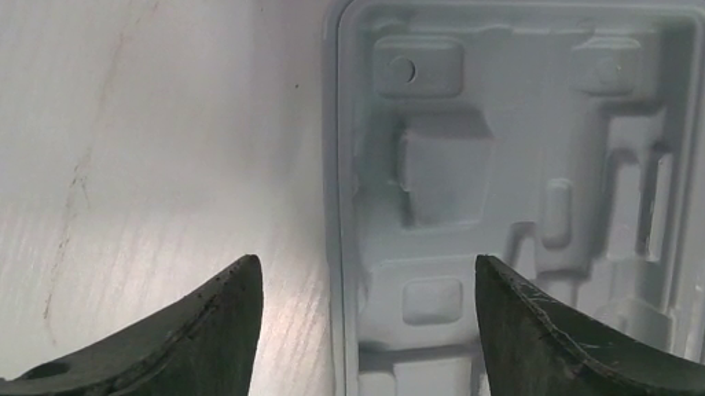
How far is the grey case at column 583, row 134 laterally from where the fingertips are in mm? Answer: right: 70 mm
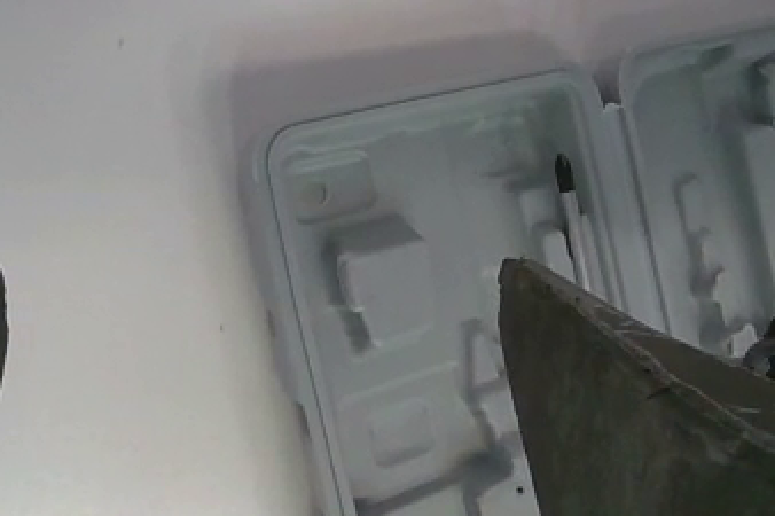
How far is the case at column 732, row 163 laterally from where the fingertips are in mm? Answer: right: 170 mm
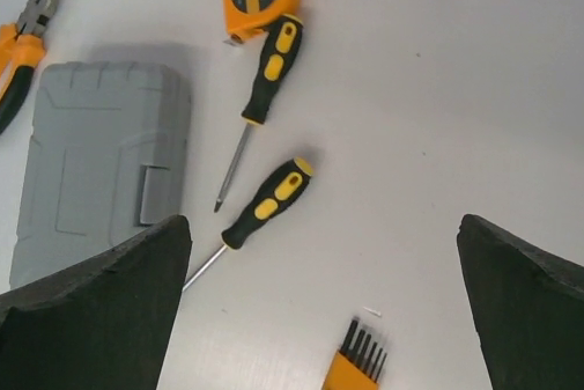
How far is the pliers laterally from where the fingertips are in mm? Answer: left: 274 mm
